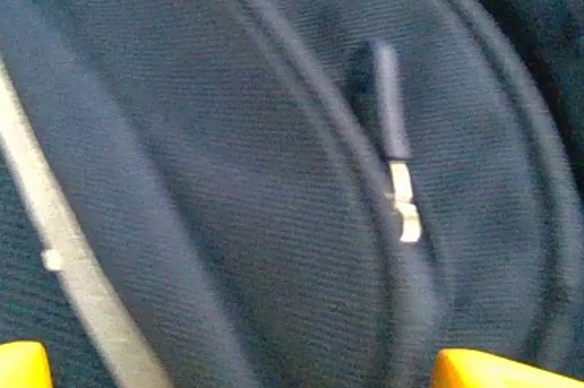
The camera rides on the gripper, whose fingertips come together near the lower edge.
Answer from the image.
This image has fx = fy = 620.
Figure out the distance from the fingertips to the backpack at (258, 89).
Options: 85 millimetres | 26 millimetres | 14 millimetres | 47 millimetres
47 millimetres
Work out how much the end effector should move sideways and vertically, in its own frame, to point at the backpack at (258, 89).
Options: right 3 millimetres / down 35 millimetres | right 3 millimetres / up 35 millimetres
right 3 millimetres / up 35 millimetres
